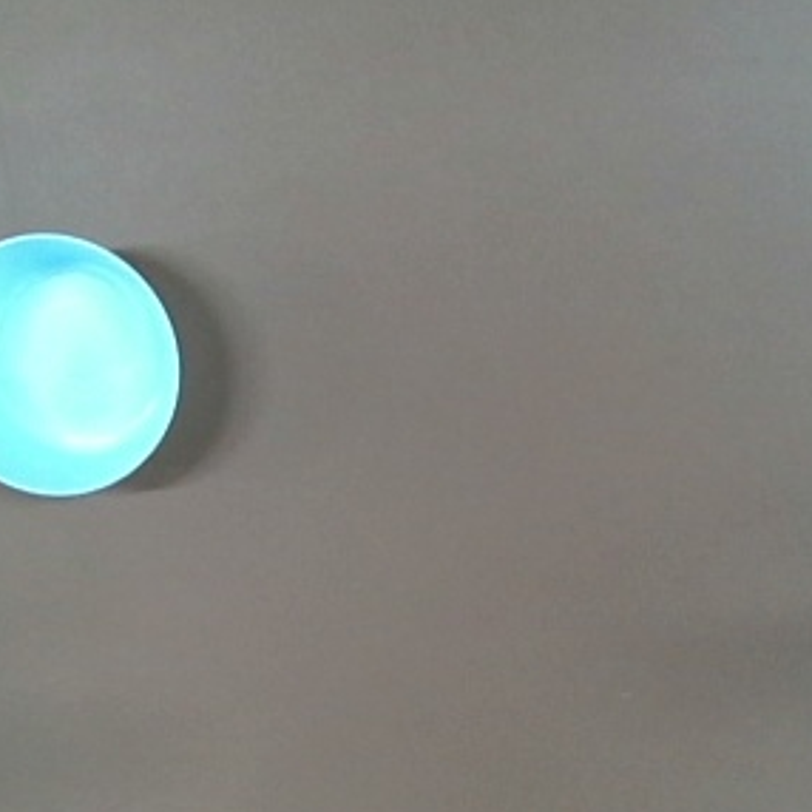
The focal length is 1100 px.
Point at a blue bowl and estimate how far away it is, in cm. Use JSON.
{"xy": [52, 373], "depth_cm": 54.6}
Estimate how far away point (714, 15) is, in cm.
49.1
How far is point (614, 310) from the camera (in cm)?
51.9
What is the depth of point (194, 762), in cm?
58.1
